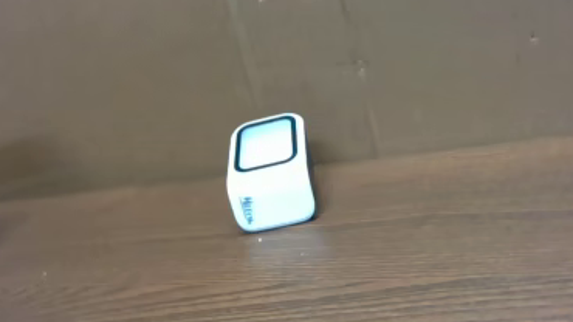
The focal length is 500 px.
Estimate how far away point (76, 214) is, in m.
0.754
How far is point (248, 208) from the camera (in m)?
0.540
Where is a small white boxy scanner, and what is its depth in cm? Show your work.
Location: (271, 192)
Edge pixels: (228, 178), (310, 167)
Apparent size = √((310 - 228)² + (178 - 167)²) = 83 px
Real size ≈ 8.9 cm
Depth = focal length · real size / apparent size = 500 · 8.9 / 83 = 53.6 cm
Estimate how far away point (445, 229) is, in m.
0.465
